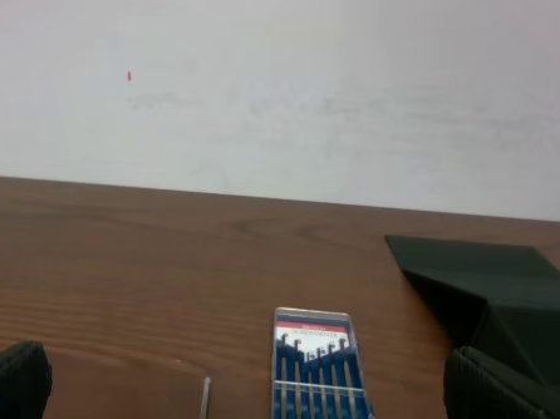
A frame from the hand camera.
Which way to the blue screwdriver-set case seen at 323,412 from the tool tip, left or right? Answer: right
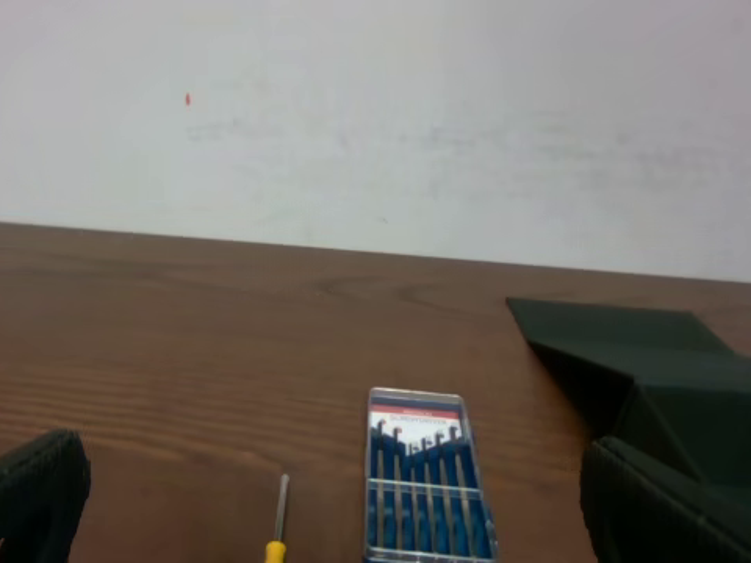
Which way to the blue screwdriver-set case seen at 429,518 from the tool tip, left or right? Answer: right
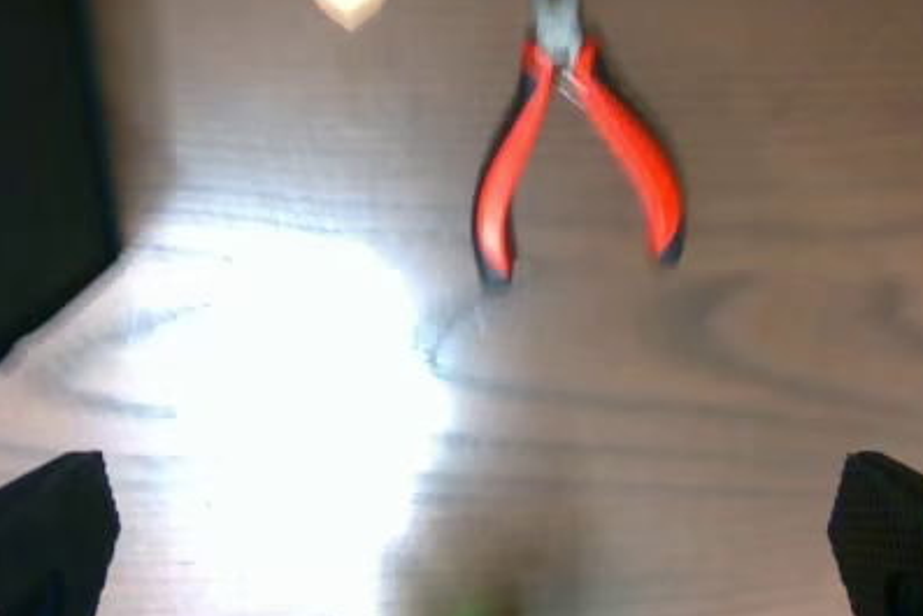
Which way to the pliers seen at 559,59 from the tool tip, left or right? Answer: right
